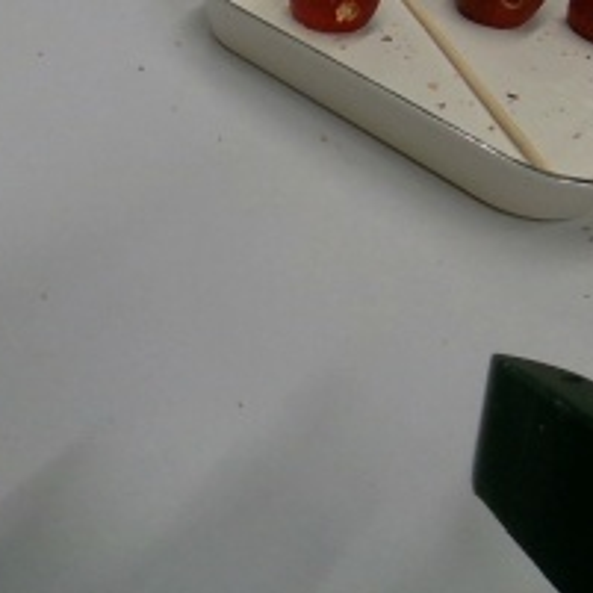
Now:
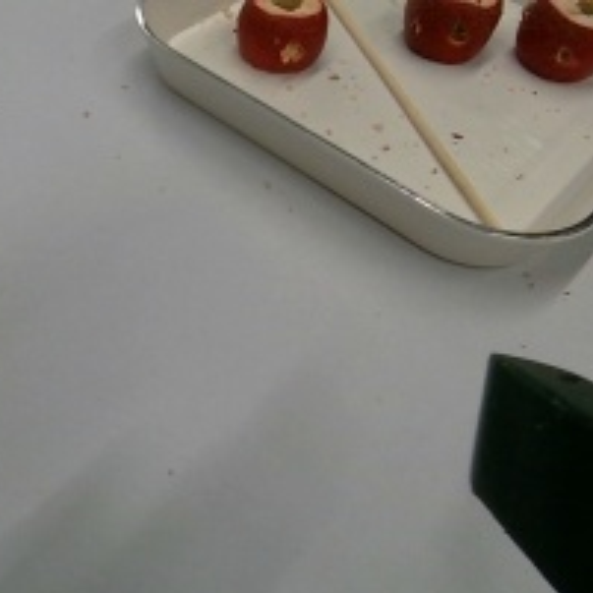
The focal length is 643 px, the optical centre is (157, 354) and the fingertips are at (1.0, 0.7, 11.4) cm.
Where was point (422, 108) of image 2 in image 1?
[476, 68]
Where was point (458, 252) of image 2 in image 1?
[519, 205]
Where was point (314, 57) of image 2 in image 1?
[367, 17]
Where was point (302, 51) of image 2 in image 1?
[357, 10]
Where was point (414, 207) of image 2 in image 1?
[477, 157]
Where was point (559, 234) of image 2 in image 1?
out of view
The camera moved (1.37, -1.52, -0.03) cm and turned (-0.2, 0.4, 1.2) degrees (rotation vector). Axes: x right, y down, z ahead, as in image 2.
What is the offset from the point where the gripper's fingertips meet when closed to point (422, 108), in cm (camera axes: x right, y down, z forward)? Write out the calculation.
Same point in image 1: (476, 68)
Lens distortion: small
With the camera's turn undone = (476, 68) rotated by (0.2, -0.4, -1.2) degrees = (465, 60)
Shift in y = 60 - 108 = -48 px
Pixels from centre = 60 - 354 = -294 px
Depth = (focal length × move down - pixels from centre × move ahead) / shift = (643 × (-1.52) - (-294) × (-0.03)) / (-48) = (-977.36 - 8.82) / (-48) = -986.18 / (-48) = 20.5 cm
Right of the camera = (x - centre x) × depth / focal length = (422 - 157) × 20.5 / 643 = 8.4 cm
Down from the camera = (y - centre y) × depth / focal length = (108 - 354) × 20.5 / 643 = -7.8 cm
Offset = (right, down, depth) - fingertips = (8.4, -7.8, 20.5) - (1.0, 0.7, 11.4) = (7.4, -8.5, 9.1) cm
Is that point where the fingertips would close? no
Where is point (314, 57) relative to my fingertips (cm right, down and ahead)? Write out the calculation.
Same point in image 1: (367, 17)
Lens distortion: small
With the camera's turn undone = (367, 17) rotated by (0.2, -0.4, -1.2) degrees = (355, 11)
Shift in y = 11 - 57 = -46 px
Pixels from centre = 11 - 354 = -343 px
Depth = (focal length × move down - pixels from centre × move ahead) / shift = (643 × (-1.52) - (-343) × (-0.03)) / (-46) = (-977.36 - 10.29) / (-46) = -987.65 / (-46) = 21.5 cm
Right of the camera = (x - centre x) × depth / focal length = (314 - 157) × 21.5 / 643 = 5.2 cm
Down from the camera = (y - centre y) × depth / focal length = (57 - 354) × 21.5 / 643 = -9.9 cm
Offset = (right, down, depth) - fingertips = (5.2, -9.9, 21.5) - (1.0, 0.7, 11.4) = (4.2, -10.6, 10.1) cm
Is that point where the fingertips would close? no
